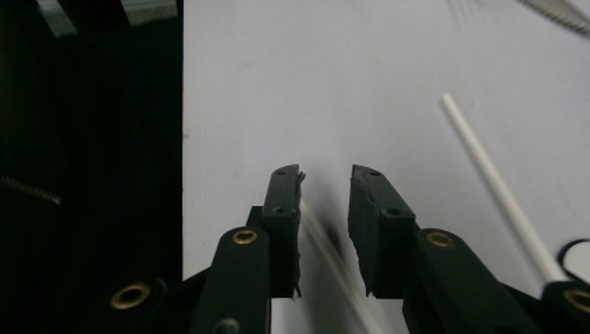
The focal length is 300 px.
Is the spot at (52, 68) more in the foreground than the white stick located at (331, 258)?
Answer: No
